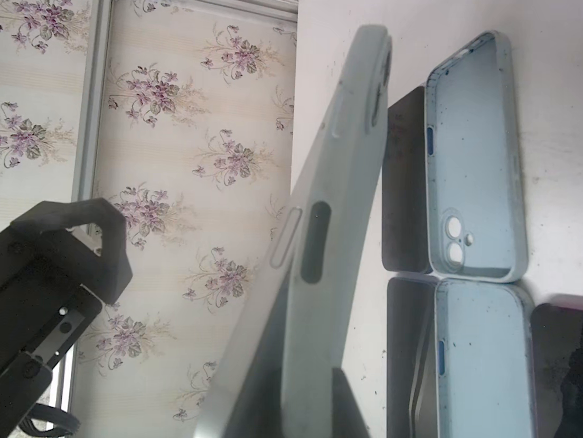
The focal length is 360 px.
Does the spot at pixel (x=176, y=104) appear closer to the camera than the spot at pixel (x=388, y=197) in this picture?
(A) Yes (B) No
B
Does the spot at pixel (x=186, y=256) appear closer to the camera than the spot at pixel (x=448, y=391) in this picture?
(A) No (B) Yes
A
Does the spot at pixel (x=63, y=262) appear closer to the camera than the spot at pixel (x=95, y=101) in this picture?
(A) Yes (B) No
A
What depth would a depth sensor at the camera report for the spot at pixel (x=332, y=244)?
(A) 0.129 metres (B) 0.092 metres
B
I'd like to know the distance between the spot at pixel (x=176, y=104) and the spot at pixel (x=186, y=256).
(A) 0.068 metres (B) 0.294 metres (C) 0.141 metres
B
